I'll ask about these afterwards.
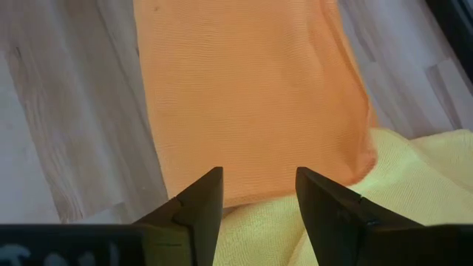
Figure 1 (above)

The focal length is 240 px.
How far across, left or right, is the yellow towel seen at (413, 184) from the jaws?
0.143 metres right.

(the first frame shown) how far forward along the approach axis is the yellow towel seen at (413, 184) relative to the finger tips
~0.084 metres.

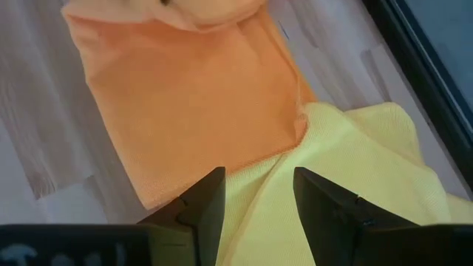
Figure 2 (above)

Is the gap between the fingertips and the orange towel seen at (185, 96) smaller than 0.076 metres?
No.

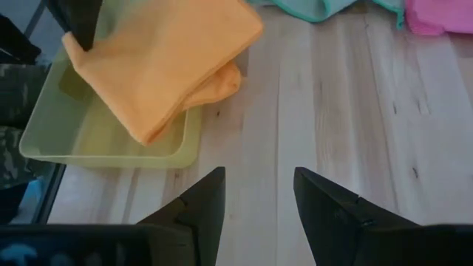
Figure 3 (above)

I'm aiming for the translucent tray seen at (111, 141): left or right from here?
Left.

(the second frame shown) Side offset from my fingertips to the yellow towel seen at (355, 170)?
0.108 metres right.

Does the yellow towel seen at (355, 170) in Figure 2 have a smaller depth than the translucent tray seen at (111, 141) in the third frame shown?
Yes.

